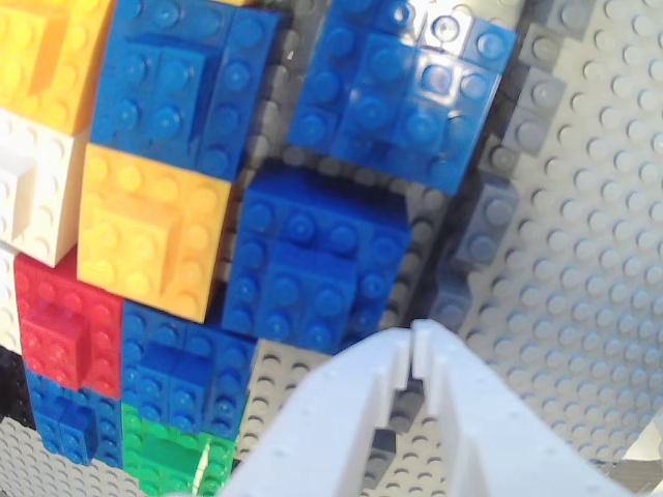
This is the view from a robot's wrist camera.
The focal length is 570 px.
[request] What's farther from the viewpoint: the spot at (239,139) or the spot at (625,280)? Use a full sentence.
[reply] In this photo, of the spot at (239,139) and the spot at (625,280), the more distant one is the spot at (625,280).
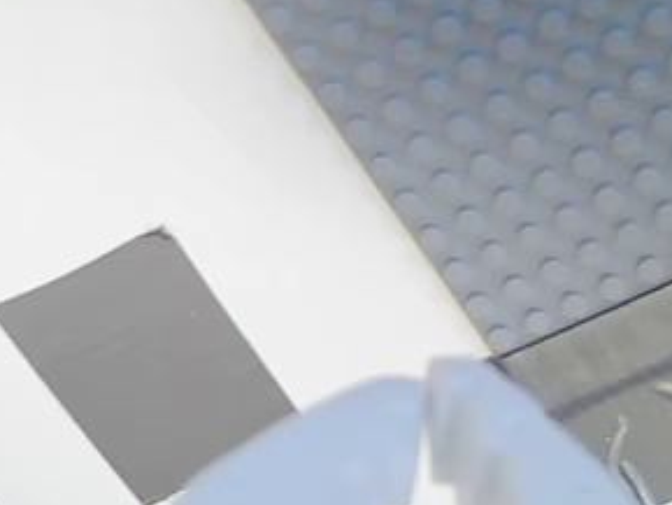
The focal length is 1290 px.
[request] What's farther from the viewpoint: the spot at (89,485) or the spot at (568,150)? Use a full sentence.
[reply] In this photo, of the spot at (89,485) and the spot at (568,150), the more distant one is the spot at (89,485).
